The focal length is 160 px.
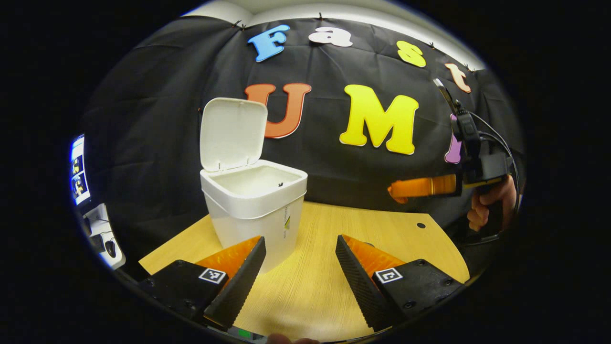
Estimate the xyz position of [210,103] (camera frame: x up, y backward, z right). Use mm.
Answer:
(162, -228, -184)

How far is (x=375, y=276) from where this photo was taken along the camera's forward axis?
6.3cm

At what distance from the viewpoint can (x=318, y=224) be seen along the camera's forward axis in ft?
1.859

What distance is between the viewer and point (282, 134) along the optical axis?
0.623m

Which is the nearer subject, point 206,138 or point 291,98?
point 206,138

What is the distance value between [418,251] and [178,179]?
1126 millimetres

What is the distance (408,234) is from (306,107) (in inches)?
29.69

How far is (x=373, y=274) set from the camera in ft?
0.216

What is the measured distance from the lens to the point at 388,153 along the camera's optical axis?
560mm

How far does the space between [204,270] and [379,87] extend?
76.0 centimetres

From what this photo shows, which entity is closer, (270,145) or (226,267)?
(226,267)

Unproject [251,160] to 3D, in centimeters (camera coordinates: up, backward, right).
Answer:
(4.9, -40.1, -14.5)

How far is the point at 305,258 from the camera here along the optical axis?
38.4 centimetres

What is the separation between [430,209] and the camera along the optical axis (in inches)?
24.10

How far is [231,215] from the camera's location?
0.219m

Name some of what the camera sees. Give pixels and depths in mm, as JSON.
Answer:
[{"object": "table", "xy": [334, 267], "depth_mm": 350}]

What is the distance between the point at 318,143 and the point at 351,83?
33.8 cm
